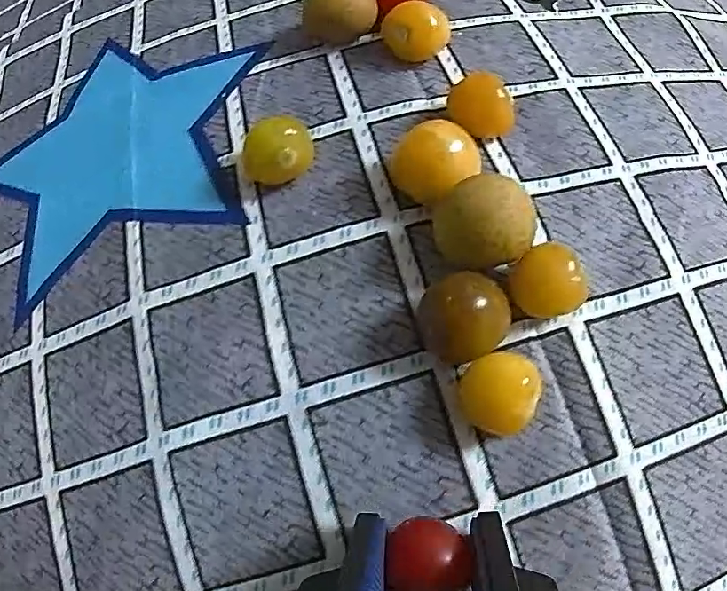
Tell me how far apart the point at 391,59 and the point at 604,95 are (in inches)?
3.07

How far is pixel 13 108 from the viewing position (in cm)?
20.5

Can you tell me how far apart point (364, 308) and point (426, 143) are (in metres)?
0.05

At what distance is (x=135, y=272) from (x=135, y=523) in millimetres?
73

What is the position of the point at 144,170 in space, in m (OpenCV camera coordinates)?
(-0.076, -0.045, 0.176)

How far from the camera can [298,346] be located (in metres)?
0.14

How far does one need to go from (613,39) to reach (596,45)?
0.039 ft

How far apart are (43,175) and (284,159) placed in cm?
10.3

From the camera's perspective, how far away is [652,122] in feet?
0.56

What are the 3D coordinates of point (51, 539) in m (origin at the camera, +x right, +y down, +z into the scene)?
(-0.091, 0.064, 0.126)

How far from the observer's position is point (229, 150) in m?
0.18

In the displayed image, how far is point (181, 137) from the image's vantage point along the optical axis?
0.592ft

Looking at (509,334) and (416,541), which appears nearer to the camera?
(416,541)

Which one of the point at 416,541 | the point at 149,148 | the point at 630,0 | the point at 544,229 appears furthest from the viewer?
the point at 630,0

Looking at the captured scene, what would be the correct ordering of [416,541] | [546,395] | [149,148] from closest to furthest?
[416,541]
[546,395]
[149,148]

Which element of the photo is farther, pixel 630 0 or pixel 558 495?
pixel 630 0

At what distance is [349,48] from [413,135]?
0.231ft

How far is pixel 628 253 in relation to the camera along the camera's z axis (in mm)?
149

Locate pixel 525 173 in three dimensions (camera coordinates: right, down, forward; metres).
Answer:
(0.049, -0.039, 0.163)

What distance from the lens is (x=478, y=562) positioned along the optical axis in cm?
9.3

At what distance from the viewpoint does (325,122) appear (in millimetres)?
177

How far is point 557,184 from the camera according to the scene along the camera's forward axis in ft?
0.53

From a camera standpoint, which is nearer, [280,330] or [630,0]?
[280,330]
